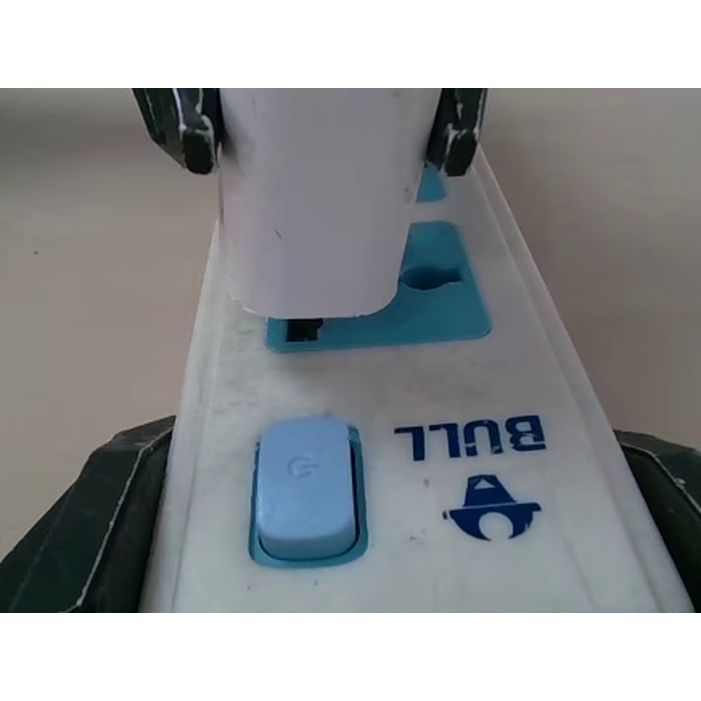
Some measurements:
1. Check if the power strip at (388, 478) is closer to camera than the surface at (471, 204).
yes
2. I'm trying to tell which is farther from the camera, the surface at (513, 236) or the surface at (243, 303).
surface at (513, 236)
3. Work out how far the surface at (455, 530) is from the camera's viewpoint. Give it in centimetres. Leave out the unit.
7.0
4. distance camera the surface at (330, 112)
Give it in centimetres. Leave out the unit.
7.0
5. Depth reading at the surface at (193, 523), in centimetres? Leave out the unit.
7.0
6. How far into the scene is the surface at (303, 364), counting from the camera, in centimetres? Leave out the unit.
9.0
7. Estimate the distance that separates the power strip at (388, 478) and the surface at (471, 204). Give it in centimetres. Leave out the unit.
7.0
